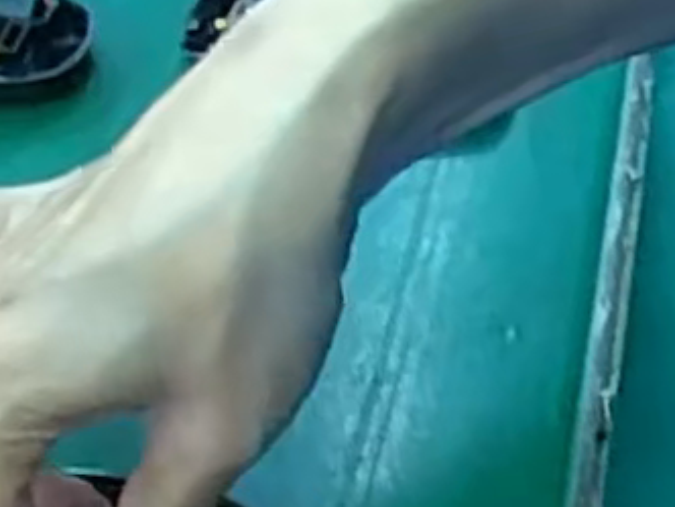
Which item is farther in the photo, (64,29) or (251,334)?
(64,29)

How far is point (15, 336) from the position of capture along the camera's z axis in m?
0.241

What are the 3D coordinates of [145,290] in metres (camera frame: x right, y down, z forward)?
(-0.034, 0.006, 0.232)

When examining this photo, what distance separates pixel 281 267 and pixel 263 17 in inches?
1.82

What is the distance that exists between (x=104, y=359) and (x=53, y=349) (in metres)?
0.010

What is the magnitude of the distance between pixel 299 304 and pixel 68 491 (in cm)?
8.2

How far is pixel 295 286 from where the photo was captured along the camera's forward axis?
23.8 centimetres

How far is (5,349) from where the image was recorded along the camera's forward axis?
0.242m

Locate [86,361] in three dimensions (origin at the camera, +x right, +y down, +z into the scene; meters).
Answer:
(-0.045, 0.019, 0.236)

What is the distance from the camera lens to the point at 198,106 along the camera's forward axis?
0.781 feet

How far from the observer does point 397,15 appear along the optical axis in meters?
0.233

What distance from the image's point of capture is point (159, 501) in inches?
10.53

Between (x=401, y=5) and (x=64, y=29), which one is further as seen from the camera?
(x=64, y=29)

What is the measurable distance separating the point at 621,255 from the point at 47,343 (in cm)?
19.9

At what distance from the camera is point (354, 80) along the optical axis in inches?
9.11

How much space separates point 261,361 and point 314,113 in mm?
46

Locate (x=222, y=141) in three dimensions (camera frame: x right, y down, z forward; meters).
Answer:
(-0.020, -0.020, 0.232)

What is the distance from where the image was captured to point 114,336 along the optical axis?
234 mm

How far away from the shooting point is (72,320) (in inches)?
9.35

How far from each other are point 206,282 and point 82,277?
0.024 metres

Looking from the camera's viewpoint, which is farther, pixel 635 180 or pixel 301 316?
pixel 635 180
